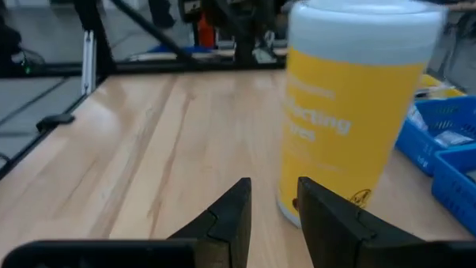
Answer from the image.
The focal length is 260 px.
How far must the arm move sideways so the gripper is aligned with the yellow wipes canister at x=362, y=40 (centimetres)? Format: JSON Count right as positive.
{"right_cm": 5.9}

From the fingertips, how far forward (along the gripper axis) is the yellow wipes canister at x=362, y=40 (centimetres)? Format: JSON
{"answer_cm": 7.3}

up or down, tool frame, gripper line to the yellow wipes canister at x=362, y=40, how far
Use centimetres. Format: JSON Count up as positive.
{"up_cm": 6.0}

